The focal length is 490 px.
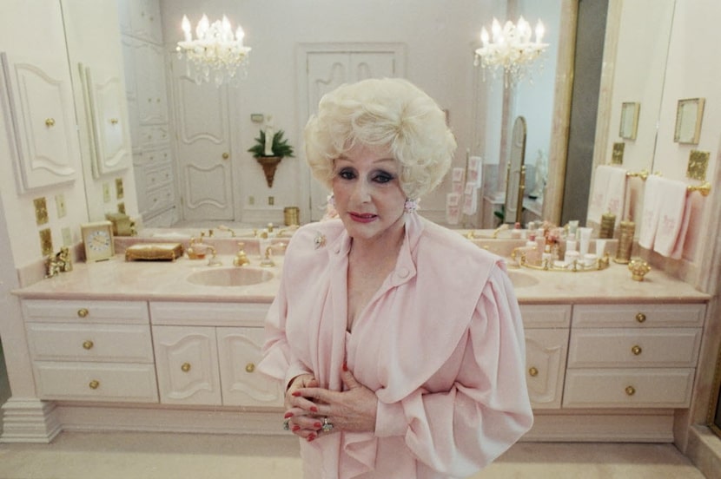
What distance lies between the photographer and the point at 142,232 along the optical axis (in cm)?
288

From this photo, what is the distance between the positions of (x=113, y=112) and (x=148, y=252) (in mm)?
802

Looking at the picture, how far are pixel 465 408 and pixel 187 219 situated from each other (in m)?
2.15

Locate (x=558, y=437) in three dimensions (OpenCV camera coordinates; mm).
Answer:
(1002, 1006, 2475)

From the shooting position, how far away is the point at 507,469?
230 cm

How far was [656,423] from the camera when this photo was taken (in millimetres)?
2459

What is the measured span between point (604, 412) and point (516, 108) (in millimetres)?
1610

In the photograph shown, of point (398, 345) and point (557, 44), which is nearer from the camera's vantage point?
point (398, 345)

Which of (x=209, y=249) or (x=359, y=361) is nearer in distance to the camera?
(x=359, y=361)

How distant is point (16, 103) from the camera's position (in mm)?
2160

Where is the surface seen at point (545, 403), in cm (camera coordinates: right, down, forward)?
(88, 78, 233)

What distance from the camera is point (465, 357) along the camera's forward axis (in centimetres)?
104

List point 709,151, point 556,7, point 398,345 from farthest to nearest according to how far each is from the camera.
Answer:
point 556,7 → point 709,151 → point 398,345

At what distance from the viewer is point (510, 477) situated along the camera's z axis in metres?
2.24

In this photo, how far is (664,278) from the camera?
7.84ft

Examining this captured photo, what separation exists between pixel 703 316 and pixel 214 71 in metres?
2.60

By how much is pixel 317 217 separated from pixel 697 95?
6.19 ft

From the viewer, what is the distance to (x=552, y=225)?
2.78 metres

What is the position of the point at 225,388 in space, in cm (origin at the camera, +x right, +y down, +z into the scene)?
(-66, 72, 237)

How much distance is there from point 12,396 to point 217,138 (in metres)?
1.66

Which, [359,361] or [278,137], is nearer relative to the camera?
[359,361]

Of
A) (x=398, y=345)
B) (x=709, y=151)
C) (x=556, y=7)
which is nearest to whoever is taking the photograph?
(x=398, y=345)

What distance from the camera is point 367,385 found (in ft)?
3.52
